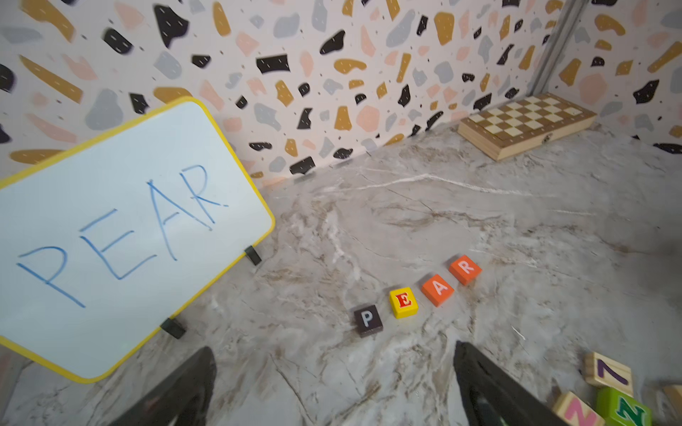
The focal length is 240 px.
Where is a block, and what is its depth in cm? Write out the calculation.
Pixel: (605, 371)
Opposite edges: (605, 386), (614, 360)
Span in the image = sqrt((614 - 605)^2 + (386 - 360)^2) = 28 px
Real span ≈ 2.8 cm
Depth = focal length * real span / span in the image = 240 * 2.8 / 28 = 24.0 cm
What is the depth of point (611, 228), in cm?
36.7
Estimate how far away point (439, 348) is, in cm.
29.0
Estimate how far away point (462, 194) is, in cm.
44.0
